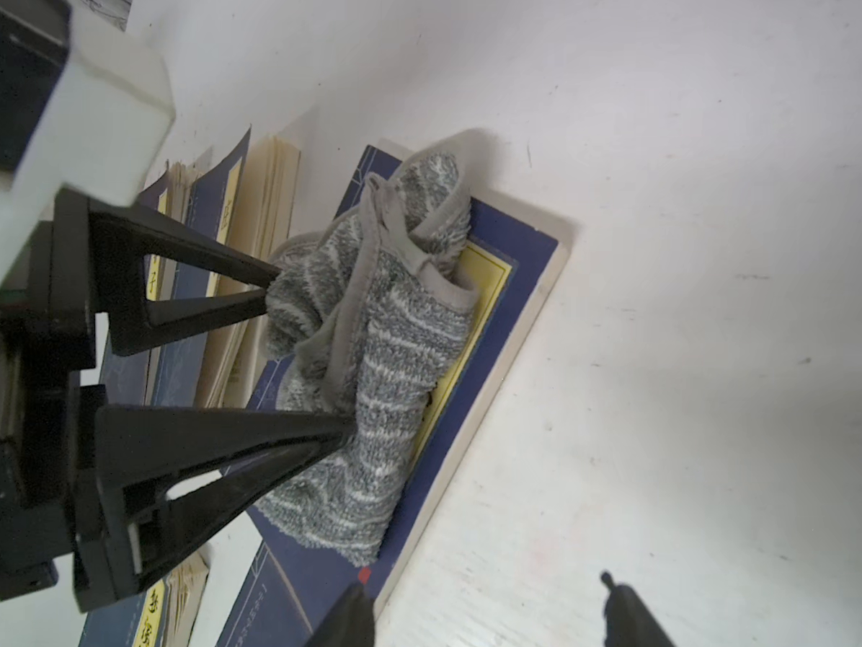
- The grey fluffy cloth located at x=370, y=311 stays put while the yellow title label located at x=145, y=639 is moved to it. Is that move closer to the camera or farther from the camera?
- closer
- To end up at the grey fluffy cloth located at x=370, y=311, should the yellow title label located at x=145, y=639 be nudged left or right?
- right
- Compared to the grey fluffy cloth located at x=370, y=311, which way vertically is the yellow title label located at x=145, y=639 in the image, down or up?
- down
